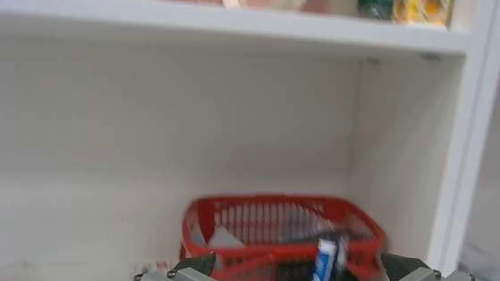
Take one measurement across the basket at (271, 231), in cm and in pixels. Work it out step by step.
Real size ≈ 24.4 cm
Edge pixels: (183, 224), (384, 241)
Size in pixels = sqrt((384 - 183)^2 + (241 - 224)^2) = 202 px
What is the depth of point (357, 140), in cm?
54.0
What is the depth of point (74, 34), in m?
0.356
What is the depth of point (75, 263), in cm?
53.3
